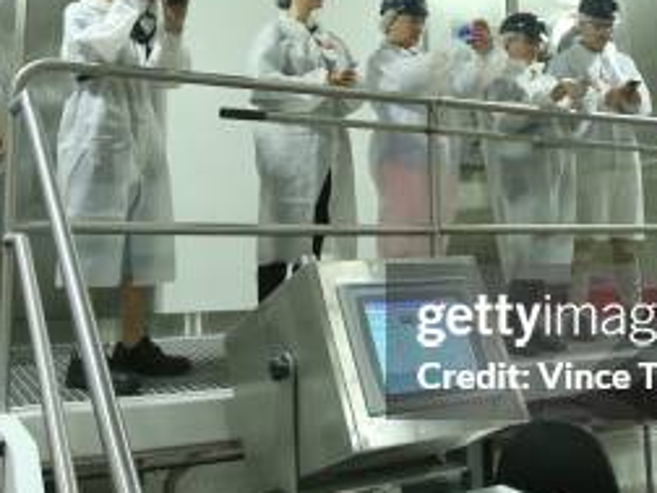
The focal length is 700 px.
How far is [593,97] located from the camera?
3.57 metres

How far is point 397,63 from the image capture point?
2.99 m

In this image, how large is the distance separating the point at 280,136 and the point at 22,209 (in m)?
1.03

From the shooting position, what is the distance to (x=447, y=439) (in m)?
1.45

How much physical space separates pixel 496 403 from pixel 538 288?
5.22 ft

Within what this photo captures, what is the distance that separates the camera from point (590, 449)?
6.67ft

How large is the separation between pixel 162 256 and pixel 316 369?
3.07 ft

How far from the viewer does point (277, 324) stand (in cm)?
148

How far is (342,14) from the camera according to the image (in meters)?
3.50

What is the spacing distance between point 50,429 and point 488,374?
900mm

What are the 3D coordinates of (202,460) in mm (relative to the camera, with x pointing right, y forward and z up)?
(-359, 1971, -578)

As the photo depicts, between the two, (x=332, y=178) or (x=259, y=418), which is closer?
(x=259, y=418)

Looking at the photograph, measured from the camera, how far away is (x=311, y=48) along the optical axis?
2.58 metres

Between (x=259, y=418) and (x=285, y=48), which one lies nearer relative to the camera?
(x=259, y=418)

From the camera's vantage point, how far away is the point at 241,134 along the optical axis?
3118 mm

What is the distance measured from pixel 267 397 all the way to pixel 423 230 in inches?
22.9

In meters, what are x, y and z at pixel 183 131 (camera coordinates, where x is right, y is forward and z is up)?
(-0.65, 3.01, 0.51)

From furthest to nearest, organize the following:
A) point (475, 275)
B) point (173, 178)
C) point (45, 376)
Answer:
point (173, 178) → point (475, 275) → point (45, 376)

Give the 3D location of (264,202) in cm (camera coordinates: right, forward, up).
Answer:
(-24, 254, 17)

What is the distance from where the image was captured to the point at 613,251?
3.39m

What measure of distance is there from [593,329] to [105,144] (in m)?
1.95

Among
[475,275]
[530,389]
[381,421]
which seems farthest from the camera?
[530,389]
